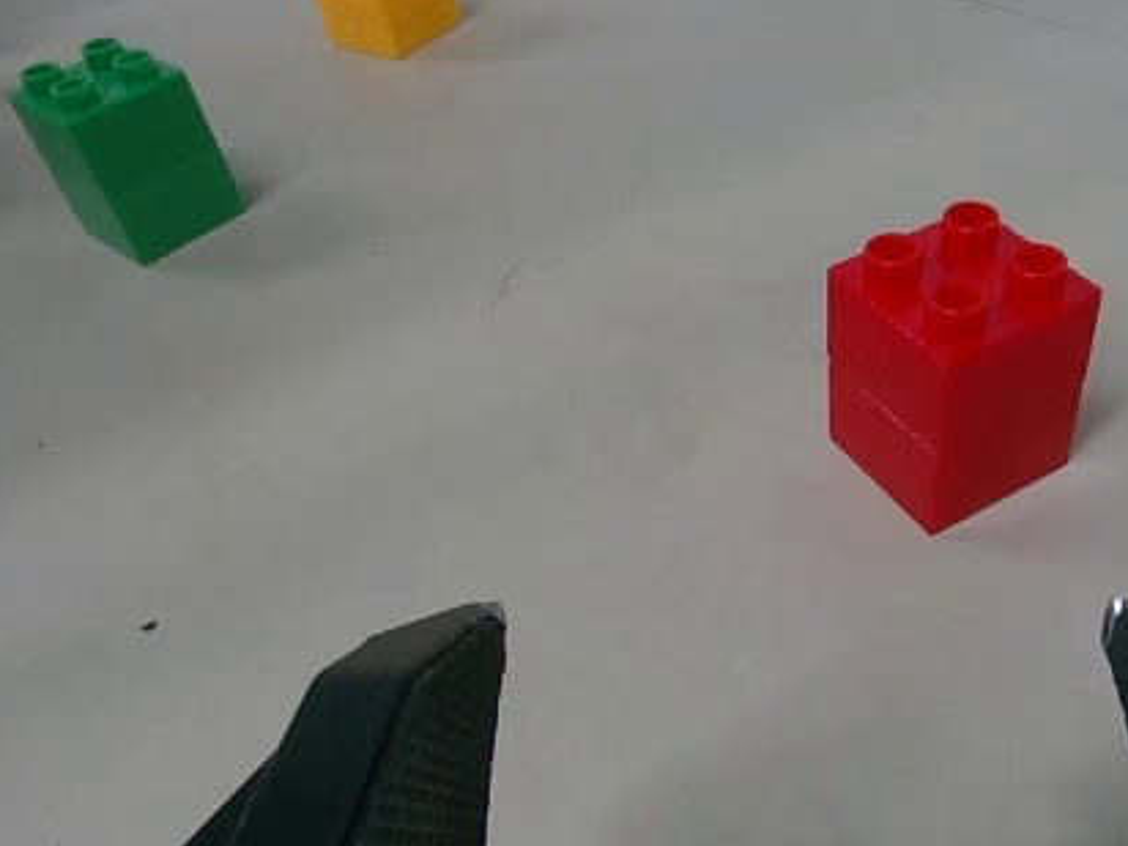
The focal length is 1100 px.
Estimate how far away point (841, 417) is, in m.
0.19
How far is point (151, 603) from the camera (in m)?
0.19
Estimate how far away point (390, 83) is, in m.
0.33
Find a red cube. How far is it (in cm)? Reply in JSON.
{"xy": [956, 316], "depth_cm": 16.0}
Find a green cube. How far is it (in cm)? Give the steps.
Location: (119, 130)
Edge pixels: (57, 182), (197, 107)
Size in pixels = √((197 - 57)² + (182 - 107)²) = 159 px
Actual size ≈ 3.9 cm
Depth = focal length · actual size / size in pixels = 1100 · 3.9 / 159 = 27.0 cm
